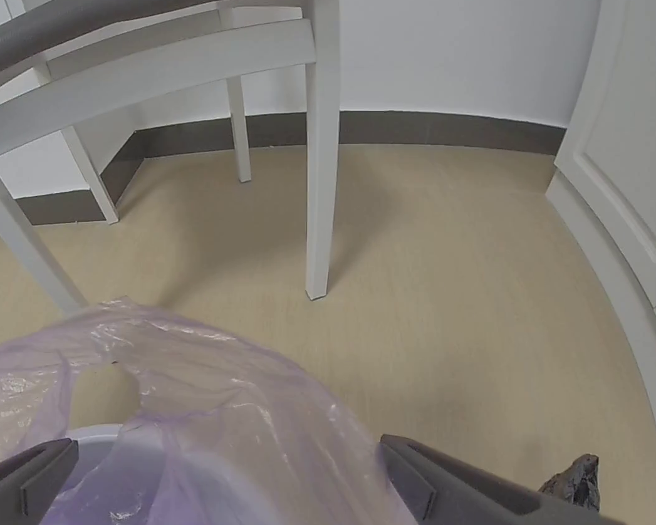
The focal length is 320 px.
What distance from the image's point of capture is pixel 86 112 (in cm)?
19.4

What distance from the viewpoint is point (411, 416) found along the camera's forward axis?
0.413 meters

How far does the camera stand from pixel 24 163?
48.9cm

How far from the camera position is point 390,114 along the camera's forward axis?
2.706 ft

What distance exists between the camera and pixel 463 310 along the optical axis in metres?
0.535

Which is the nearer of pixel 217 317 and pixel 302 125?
pixel 217 317

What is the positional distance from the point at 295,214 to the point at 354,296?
0.743 feet

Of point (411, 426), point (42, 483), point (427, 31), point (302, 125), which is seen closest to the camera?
point (42, 483)

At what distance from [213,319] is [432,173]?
24.32 inches

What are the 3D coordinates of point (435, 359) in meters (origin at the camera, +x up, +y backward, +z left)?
(-0.137, -0.471, -0.161)

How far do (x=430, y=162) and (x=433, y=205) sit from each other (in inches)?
7.09

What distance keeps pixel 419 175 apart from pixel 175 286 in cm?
60.7

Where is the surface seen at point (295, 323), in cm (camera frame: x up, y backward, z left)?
(-9.3, -49.2, 4.7)

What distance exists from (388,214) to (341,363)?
1.128ft

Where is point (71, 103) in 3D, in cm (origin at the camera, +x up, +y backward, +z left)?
(13.0, -18.4, 18.7)

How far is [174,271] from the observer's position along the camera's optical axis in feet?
1.776

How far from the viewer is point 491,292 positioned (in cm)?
56.5

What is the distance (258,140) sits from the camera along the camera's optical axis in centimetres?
83.4

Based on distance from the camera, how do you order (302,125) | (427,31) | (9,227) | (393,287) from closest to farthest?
(9,227) < (393,287) < (427,31) < (302,125)

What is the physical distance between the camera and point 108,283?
1.668 ft

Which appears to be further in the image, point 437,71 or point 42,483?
point 437,71

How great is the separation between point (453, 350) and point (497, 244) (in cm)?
27.4

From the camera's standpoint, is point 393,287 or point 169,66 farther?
point 393,287
